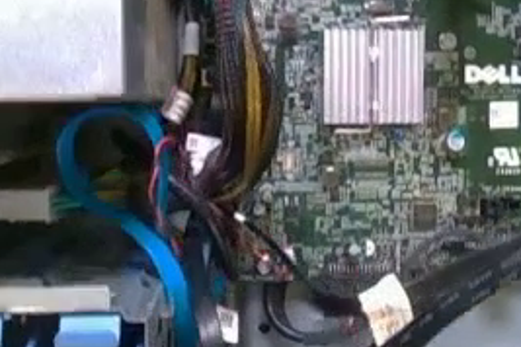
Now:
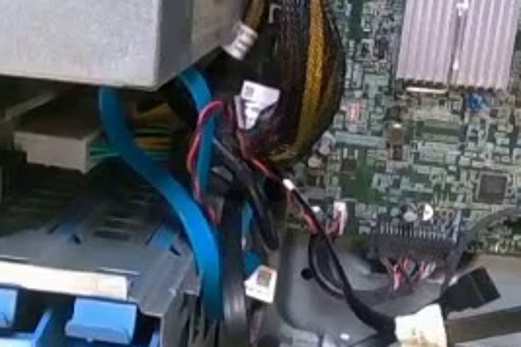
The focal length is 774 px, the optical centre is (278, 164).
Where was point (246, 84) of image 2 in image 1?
[190, 136]
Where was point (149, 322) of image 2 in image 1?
[133, 332]
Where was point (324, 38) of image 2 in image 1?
[259, 72]
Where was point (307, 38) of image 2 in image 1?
[244, 73]
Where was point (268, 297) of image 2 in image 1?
[233, 340]
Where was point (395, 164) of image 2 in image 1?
[333, 205]
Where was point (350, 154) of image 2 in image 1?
[291, 202]
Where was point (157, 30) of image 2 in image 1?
[122, 45]
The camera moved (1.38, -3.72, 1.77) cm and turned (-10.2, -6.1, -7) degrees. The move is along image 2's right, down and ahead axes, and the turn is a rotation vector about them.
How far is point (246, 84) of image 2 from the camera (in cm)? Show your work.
Match in image 1: (190, 136)
Lens distortion: small
Corrected for the turn = (190, 136) rotated by (10.2, 6.1, 7) degrees = (284, -9)
Disparity in y = -9 − 84 = -93 px
Pixels from centre = -9 − 164 = -173 px
Depth = (focal length × move down − pixels from centre × move ahead) / disparity = (774 × (-3.72) − (-173) × 1.77) / (-93) = (-2879.28 − (-306.21)) / (-93) = -2573.07 / (-93) = 27.7 cm
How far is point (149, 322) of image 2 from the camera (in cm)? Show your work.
Match in image 1: (133, 332)
Lens distortion: small
Corrected for the turn = (133, 332) rotated by (10.2, 6.1, 7) degrees = (209, 177)
Disparity in y = 177 − 322 = -145 px
Pixels from centre = 177 − 164 = 13 px
Depth = (focal length × move down − pixels from centre × move ahead) / disparity = (774 × (-3.72) − 13 × 1.77) / (-145) = (-2879.28 − 23.01) / (-145) = -2902.29 / (-145) = 20.0 cm
